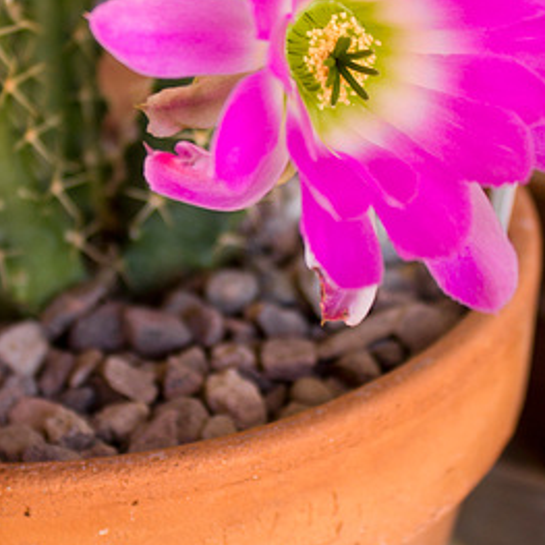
For the cactus near (13, 40) and the pink flower, which is farther from the camera?
Answer: the cactus
Tell me how far into the scene the green flower center sits, measured from the camera. (Unit: inches)
Answer: 13.8 inches
I want the one farther from the camera, the flower petal near (179, 34) or the gray pebble near (48, 419).
Answer: the gray pebble
Would pixel (19, 299) be farther from the viewpoint than pixel (5, 529)? Return a boolean.
Answer: true
